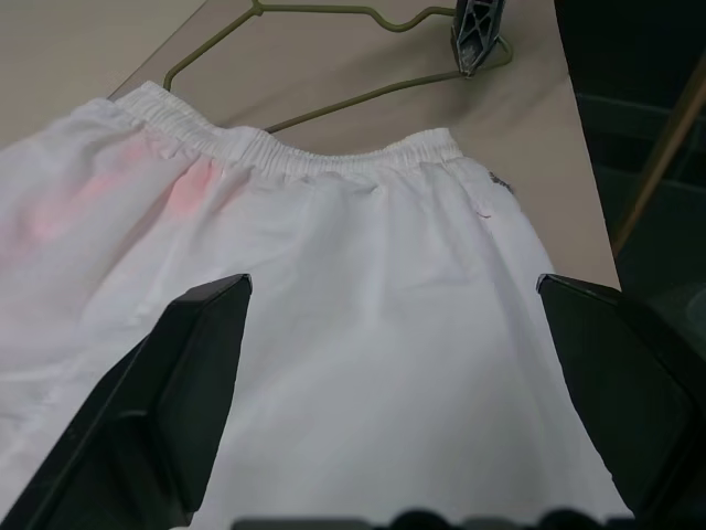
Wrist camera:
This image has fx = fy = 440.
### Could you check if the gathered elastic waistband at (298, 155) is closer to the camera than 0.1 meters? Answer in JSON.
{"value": false}

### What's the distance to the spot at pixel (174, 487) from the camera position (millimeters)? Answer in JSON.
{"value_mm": 67}

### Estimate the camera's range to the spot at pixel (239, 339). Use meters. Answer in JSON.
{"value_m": 0.10}

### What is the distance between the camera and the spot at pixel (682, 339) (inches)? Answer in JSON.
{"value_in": 3}

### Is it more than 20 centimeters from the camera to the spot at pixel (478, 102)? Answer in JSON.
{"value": true}

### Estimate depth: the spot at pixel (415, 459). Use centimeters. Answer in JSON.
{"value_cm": 15}

